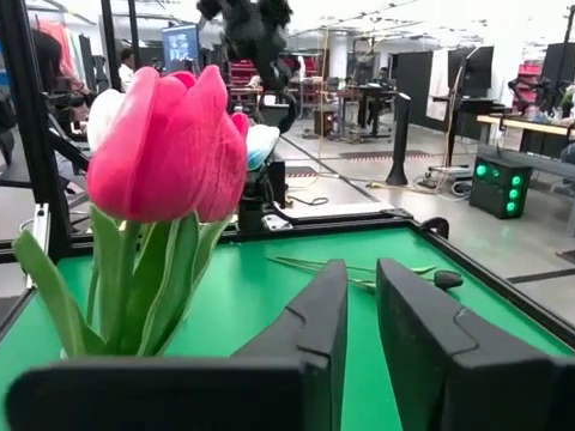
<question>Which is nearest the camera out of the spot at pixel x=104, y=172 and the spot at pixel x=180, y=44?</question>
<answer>Should be the spot at pixel x=104, y=172.</answer>
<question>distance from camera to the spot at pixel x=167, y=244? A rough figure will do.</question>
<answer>It's roughly 14 centimeters from the lens.</answer>
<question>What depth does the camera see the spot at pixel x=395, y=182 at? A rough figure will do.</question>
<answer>430 centimeters from the camera.</answer>
